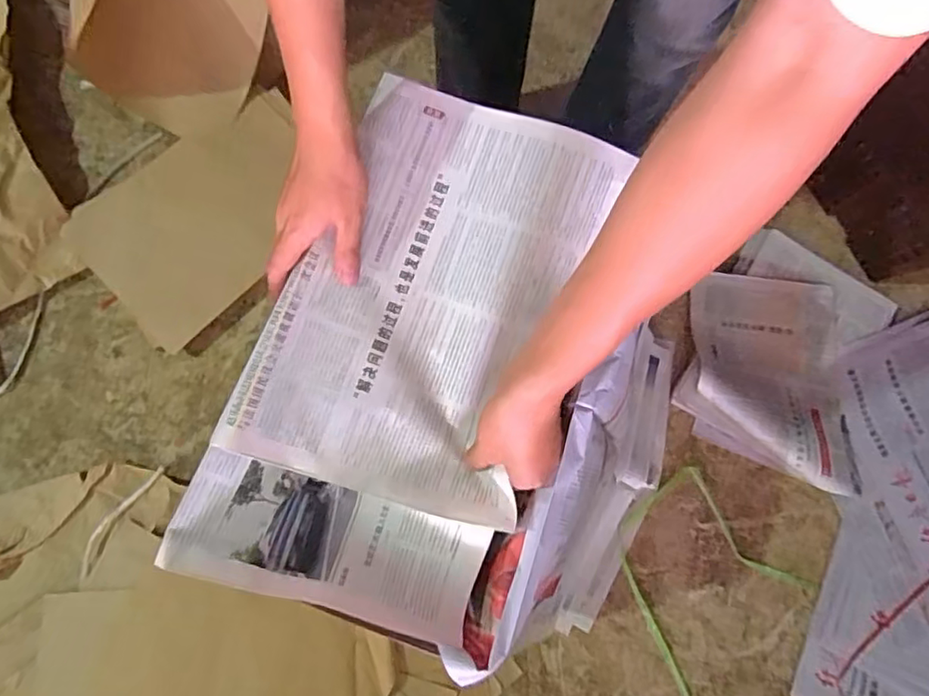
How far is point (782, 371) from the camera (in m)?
1.050
